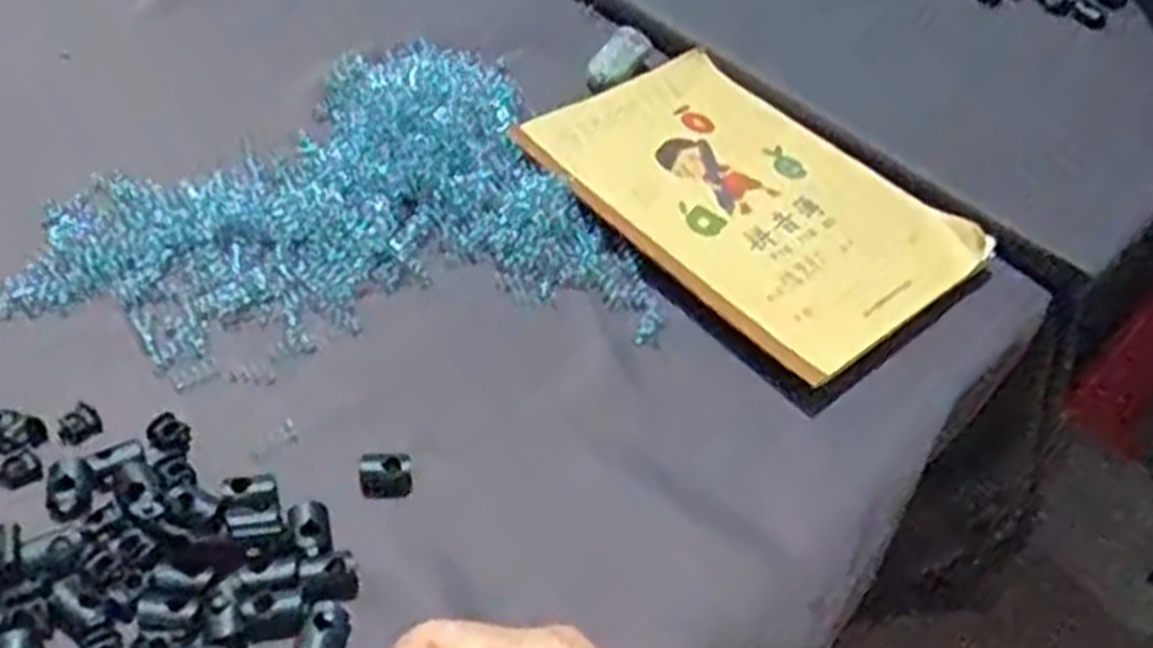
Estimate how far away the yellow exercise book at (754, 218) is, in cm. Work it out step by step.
Edge pixels: (513, 132), (994, 245)
True size ≈ 24.8 cm
Size in pixels = sqrt((994 - 513)^2 + (245 - 132)^2) = 494 px
Focal length ≈ 1050 px
Depth = focal length * true size / size in pixels = 1050 * 24.8 / 494 = 52.7 cm
